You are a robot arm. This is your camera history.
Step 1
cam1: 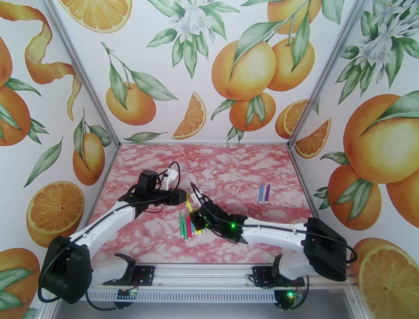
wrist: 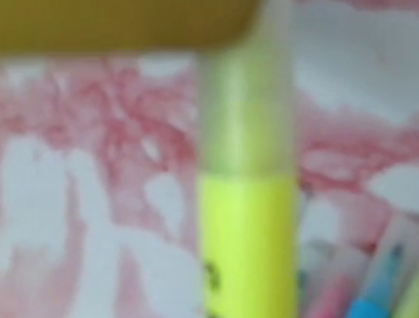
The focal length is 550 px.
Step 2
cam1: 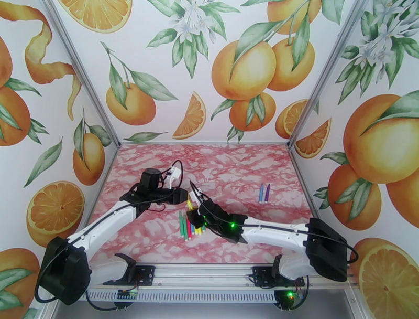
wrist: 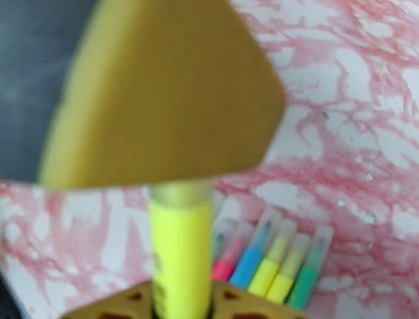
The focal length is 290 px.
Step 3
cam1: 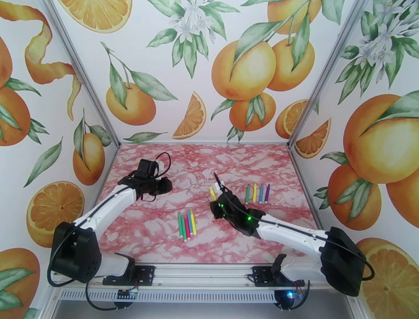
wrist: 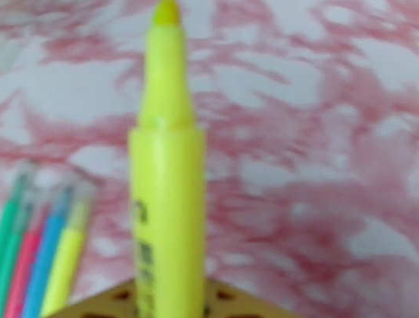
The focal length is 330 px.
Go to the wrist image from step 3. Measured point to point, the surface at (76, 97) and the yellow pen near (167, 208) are 9.2 inches apart.
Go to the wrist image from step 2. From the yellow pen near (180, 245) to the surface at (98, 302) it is 1.4 inches.
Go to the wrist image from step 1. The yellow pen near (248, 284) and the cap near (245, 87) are 1.1 inches apart.
